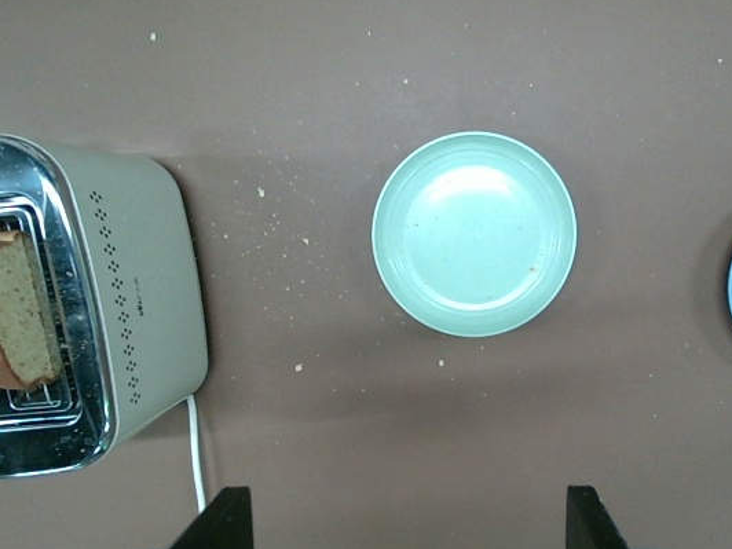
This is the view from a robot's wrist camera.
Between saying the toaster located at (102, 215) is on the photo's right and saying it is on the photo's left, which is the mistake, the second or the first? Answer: the first
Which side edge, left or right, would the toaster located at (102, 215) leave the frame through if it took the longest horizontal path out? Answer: right
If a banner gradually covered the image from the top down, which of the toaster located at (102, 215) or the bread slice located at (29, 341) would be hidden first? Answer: the toaster
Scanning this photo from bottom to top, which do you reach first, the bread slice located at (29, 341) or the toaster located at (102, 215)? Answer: the bread slice
